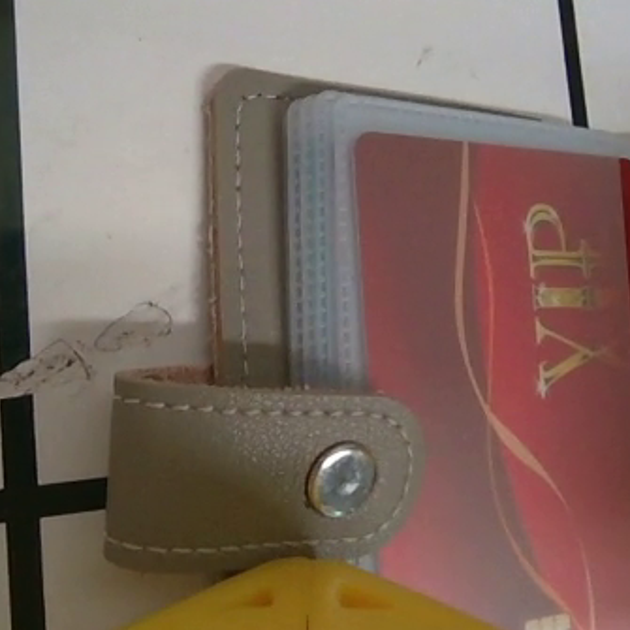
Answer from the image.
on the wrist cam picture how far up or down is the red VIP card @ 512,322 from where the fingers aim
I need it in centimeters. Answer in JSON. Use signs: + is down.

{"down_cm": -2.4}

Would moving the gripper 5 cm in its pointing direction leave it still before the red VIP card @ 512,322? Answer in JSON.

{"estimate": false}

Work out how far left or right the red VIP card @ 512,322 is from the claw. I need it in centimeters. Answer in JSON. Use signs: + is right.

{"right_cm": 3.0}

